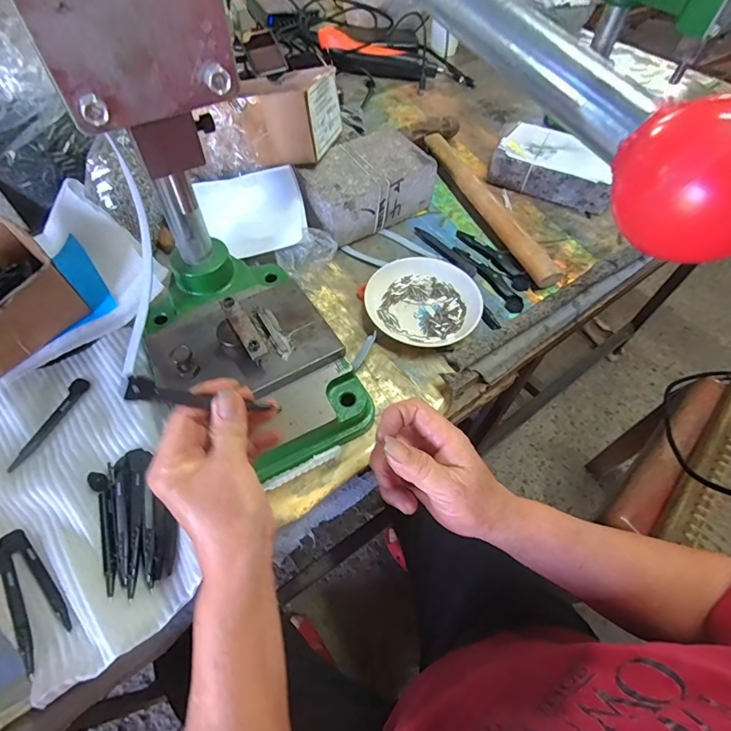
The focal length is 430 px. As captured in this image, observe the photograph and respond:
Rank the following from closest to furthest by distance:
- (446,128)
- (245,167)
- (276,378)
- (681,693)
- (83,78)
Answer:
1. (83,78)
2. (681,693)
3. (276,378)
4. (245,167)
5. (446,128)

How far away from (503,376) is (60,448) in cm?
42.0

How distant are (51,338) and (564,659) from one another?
506 mm

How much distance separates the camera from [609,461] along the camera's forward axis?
919 millimetres

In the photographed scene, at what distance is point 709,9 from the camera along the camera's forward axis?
0.513m

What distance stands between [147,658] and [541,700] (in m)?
0.275

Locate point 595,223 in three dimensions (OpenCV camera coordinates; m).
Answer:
(0.282, -0.174, 0.553)

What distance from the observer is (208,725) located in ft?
0.696

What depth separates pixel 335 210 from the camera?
46.9cm

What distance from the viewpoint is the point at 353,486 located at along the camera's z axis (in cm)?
36.6

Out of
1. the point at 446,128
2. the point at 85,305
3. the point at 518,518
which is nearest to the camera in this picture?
the point at 518,518

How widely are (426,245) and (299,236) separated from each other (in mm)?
152

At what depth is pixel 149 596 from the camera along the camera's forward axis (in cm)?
29.5

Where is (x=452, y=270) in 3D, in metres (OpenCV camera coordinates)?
(0.093, -0.103, 0.475)

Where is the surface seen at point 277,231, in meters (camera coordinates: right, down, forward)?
(-0.100, -0.150, 0.479)

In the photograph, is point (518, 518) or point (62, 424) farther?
point (62, 424)

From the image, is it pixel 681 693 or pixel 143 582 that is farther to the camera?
pixel 143 582

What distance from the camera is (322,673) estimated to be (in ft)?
1.395

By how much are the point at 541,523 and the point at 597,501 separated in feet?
2.269

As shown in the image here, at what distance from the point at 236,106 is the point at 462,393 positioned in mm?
383

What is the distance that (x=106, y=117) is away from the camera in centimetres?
18.3

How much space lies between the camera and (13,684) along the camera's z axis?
0.267 m

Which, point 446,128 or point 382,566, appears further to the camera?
point 382,566
